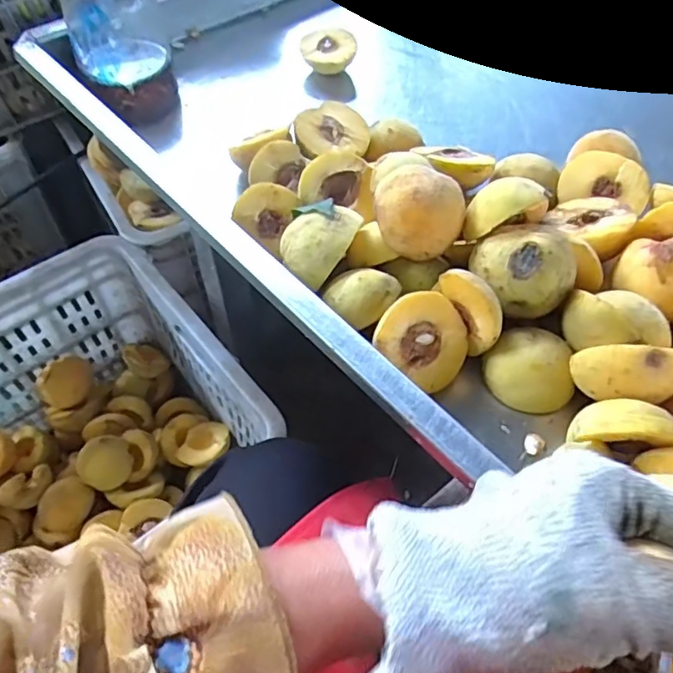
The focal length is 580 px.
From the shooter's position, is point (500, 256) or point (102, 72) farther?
point (102, 72)

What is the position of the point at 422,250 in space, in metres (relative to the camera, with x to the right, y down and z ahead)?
(0.063, -0.063, 0.422)

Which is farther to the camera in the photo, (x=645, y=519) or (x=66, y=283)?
(x=66, y=283)

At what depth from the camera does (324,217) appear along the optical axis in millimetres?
424

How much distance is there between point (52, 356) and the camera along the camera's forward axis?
0.740 meters

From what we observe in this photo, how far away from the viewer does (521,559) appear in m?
0.185

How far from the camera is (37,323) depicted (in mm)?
690

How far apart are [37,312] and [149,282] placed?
151 mm

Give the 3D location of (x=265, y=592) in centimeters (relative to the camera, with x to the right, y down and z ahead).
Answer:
(-2.4, 8.7, 19.5)

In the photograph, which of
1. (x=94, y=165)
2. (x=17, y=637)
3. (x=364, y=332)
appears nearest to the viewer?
(x=17, y=637)

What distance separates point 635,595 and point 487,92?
599 mm

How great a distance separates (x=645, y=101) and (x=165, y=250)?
1.903ft

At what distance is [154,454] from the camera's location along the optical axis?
2.376 ft

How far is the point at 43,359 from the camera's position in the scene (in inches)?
28.75

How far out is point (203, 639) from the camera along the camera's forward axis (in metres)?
0.186

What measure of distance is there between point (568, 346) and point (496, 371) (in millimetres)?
52

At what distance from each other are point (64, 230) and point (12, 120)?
183mm

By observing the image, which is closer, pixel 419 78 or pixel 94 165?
pixel 419 78

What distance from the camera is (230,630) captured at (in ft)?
0.606

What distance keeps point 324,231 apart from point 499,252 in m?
0.126

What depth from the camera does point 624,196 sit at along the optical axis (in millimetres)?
496

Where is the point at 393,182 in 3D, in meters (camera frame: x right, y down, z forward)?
(0.042, -0.114, 0.426)

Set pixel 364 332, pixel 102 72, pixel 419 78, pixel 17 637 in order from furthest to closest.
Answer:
pixel 419 78 → pixel 102 72 → pixel 364 332 → pixel 17 637
